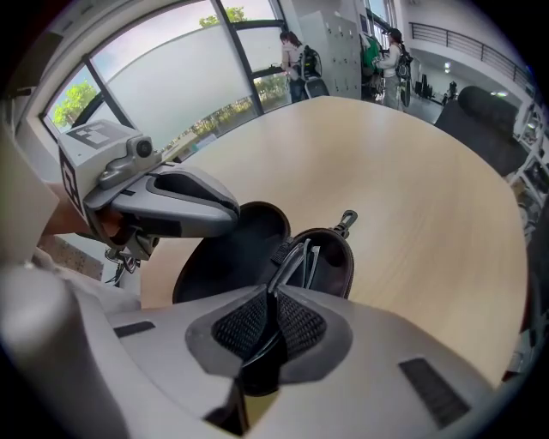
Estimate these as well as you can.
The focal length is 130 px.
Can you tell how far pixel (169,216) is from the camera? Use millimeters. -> about 91 millimeters
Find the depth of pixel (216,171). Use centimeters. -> about 32 centimeters
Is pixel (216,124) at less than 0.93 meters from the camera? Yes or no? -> no
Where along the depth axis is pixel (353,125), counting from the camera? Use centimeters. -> about 28 centimeters
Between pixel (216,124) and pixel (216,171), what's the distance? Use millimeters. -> about 1951 millimeters
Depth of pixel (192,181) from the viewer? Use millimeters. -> about 125 millimeters
